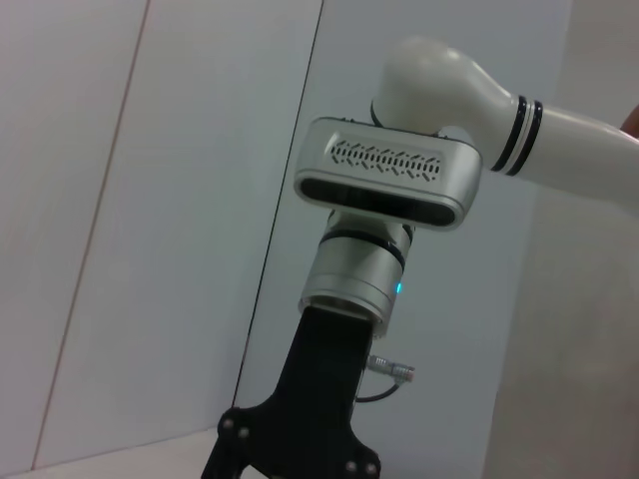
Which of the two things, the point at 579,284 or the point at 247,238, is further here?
the point at 579,284

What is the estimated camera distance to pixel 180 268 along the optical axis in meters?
0.77

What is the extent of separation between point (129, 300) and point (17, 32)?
314 millimetres

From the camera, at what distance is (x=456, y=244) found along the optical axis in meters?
0.91

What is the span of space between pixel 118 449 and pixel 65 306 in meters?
0.22

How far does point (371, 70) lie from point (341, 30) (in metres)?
0.09

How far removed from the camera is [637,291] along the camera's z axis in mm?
1617

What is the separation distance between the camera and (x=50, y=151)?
21.72 inches

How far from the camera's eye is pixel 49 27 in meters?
0.52

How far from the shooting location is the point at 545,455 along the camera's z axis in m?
1.60

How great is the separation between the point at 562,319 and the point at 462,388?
35.26 inches

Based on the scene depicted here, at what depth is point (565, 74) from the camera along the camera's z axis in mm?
1846

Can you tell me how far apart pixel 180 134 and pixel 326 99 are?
35.1 centimetres

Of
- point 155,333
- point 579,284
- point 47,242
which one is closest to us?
point 47,242

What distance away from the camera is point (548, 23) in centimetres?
93.1

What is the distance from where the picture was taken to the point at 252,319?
0.98 meters

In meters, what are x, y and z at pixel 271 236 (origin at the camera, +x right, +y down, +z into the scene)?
(-0.068, -0.011, 0.992)

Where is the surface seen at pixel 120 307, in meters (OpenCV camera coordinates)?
(-0.215, 0.073, 0.683)

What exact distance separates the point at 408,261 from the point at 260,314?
0.25 metres

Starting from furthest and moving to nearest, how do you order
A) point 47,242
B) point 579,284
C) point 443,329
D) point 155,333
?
point 579,284
point 443,329
point 155,333
point 47,242

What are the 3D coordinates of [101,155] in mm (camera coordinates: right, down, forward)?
(-210, -87, 609)

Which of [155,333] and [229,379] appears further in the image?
[229,379]

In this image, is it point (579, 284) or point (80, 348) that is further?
point (579, 284)
